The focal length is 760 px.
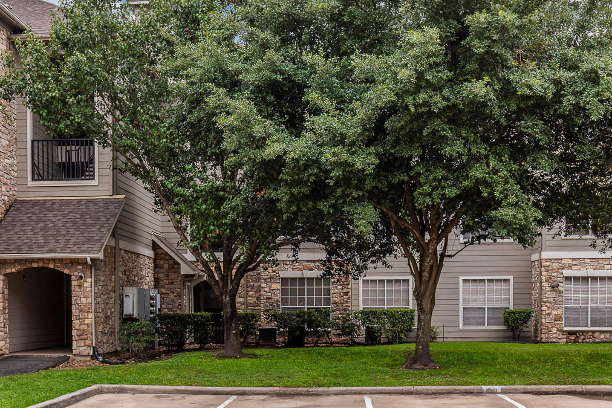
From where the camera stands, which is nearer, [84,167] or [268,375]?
[268,375]

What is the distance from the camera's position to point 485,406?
40.0ft

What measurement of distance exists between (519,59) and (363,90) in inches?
116

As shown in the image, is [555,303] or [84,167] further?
[555,303]

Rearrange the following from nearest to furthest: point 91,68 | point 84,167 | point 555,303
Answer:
point 91,68 → point 84,167 → point 555,303

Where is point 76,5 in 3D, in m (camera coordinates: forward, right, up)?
(18.42, -5.69, 4.92)

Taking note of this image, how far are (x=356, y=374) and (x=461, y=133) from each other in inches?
211

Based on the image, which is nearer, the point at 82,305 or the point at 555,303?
the point at 82,305

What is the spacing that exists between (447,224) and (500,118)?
142 inches

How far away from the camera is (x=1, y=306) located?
1893 cm

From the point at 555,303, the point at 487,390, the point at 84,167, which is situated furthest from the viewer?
the point at 555,303

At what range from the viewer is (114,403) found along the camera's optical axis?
12.7 meters

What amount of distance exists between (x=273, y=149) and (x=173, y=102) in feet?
19.1

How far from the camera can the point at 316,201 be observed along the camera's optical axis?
15353 mm

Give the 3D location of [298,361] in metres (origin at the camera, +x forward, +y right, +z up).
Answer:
(18.50, -0.19, -3.80)

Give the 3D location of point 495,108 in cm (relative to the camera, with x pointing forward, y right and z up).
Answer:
(1348, 329, 166)

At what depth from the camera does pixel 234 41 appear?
56.0 feet

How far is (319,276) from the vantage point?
25898 mm

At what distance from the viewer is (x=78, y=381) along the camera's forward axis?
14.1 metres

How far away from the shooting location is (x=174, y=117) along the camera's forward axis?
1689 cm

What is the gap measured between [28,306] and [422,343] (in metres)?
11.2

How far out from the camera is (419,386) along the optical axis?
13898mm

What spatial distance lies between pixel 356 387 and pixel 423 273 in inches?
151
